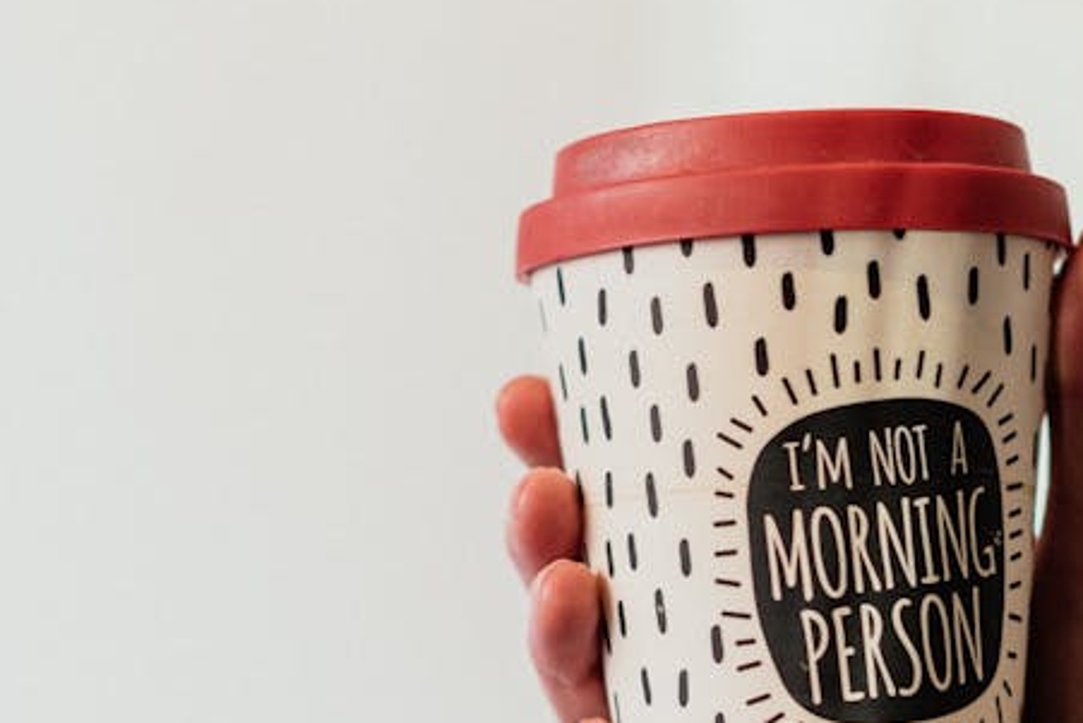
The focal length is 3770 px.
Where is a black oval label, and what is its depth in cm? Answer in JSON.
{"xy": [880, 558], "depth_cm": 62.2}
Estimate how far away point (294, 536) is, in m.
0.866
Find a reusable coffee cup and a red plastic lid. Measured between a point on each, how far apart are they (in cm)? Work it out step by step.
Reusable coffee cup: at (810, 522), depth ≈ 62.0 cm
Red plastic lid: at (788, 183), depth ≈ 61.6 cm
Gap across the image ≈ 5.6 cm
Depth gap = 62.0 - 61.6 = 0.4 cm
Straight-line distance = sqrt(gap across the image^2 + depth gap^2) = sqrt(5.6^2 + 0.4^2) = 5.6 cm
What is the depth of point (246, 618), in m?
0.864
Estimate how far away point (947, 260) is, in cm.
62.6
